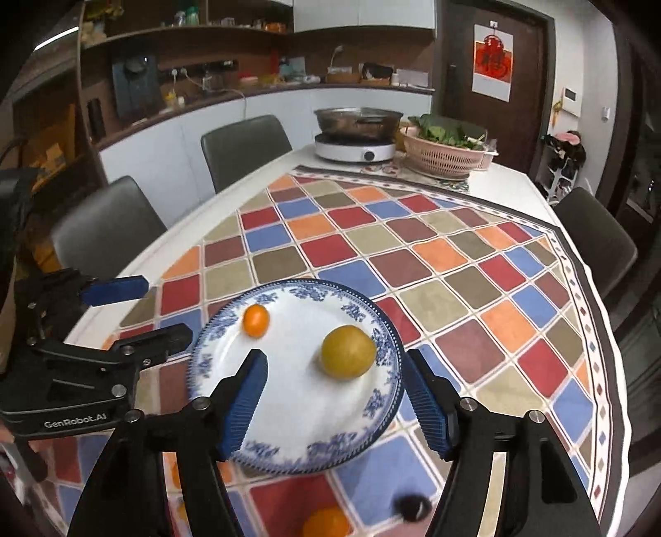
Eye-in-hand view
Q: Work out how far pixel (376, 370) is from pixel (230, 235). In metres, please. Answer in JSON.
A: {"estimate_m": 0.33}
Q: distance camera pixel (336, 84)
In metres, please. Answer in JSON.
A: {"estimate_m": 1.43}
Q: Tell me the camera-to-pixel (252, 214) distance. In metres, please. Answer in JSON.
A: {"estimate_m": 0.46}
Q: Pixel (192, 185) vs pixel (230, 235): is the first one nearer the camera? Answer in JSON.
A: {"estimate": false}
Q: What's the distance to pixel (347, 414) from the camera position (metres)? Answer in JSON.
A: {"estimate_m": 0.20}
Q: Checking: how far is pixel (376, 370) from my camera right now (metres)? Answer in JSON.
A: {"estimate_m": 0.23}
